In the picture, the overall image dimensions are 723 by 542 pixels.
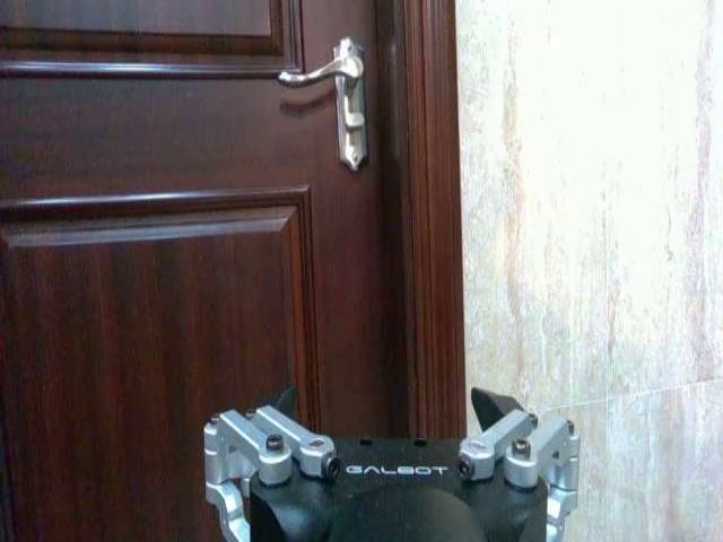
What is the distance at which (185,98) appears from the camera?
0.520 meters

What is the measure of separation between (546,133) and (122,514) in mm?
737

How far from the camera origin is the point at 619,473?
0.565 meters

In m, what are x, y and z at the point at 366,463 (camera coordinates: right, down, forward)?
(0.000, 0.052, 0.132)

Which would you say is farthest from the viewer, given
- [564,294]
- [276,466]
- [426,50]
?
[564,294]

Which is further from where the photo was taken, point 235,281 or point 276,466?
point 235,281

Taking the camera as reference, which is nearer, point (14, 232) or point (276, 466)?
point (276, 466)

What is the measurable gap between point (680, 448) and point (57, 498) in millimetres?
938

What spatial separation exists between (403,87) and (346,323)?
27.2 cm

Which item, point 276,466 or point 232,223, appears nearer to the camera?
point 276,466

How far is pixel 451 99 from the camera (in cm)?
47.3

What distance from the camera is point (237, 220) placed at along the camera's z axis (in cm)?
54.1

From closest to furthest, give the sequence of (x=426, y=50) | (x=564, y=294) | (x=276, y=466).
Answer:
(x=276, y=466) → (x=426, y=50) → (x=564, y=294)

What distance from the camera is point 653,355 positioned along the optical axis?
0.568 meters

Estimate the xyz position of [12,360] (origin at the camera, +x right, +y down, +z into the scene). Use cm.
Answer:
(-47.4, 9.0, 49.1)

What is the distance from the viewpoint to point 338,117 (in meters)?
0.557

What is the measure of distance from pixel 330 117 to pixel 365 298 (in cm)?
21.4

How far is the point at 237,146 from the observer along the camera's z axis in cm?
53.6

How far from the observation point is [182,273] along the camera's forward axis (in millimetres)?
529

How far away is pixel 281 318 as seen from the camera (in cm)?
56.0

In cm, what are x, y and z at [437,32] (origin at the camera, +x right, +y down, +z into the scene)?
(9.1, -22.9, 46.8)

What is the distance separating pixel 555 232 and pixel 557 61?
7.12 inches

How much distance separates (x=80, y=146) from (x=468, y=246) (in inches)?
21.11
